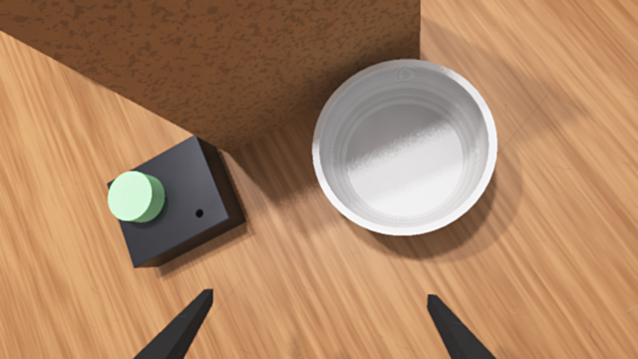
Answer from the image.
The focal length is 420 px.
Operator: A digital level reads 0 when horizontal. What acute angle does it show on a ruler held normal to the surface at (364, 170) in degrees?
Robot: 90 deg
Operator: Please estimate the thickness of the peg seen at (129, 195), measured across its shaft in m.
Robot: 0.026 metres
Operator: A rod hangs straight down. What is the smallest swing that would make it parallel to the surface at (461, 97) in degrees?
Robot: 6 deg
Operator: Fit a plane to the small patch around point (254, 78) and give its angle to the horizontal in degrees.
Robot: 90 deg
